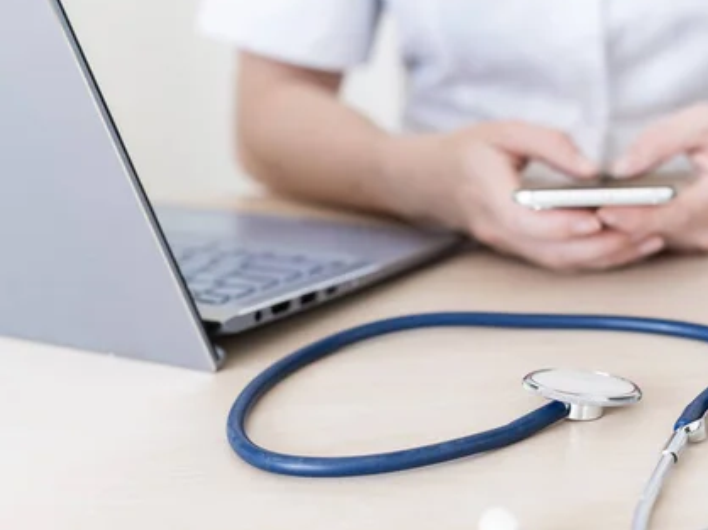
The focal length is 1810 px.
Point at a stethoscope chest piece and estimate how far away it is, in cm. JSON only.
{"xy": [583, 390], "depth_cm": 78.7}
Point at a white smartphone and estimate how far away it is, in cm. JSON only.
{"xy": [597, 195], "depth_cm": 93.7}
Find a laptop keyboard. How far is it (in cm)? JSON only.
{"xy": [249, 270], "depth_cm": 97.9}
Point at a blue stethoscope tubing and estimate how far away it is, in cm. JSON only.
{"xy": [532, 419], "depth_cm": 76.2}
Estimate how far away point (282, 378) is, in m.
0.845
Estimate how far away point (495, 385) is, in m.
0.826
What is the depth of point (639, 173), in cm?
102.3
